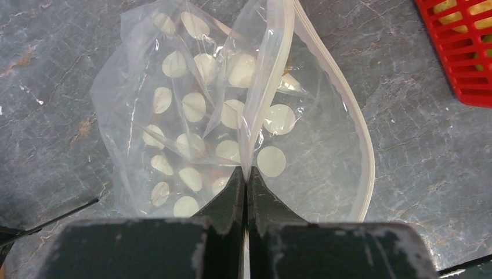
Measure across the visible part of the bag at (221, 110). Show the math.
Real size ≈ 32.0 cm
Edge pixels: (96, 110), (360, 110)
Apparent size = 360 − 96 = 264 px
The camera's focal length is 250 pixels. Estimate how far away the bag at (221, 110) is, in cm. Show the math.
Depth = focal length × real size ÷ apparent size = 250 × 32.0 ÷ 264 = 30.3 cm
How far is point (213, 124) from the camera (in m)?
0.28
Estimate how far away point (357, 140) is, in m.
0.32
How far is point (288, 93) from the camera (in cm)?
29.8
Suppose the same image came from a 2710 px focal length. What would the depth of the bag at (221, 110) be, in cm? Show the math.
Depth = focal length × real size ÷ apparent size = 2710 × 32.0 ÷ 264 = 328.5 cm
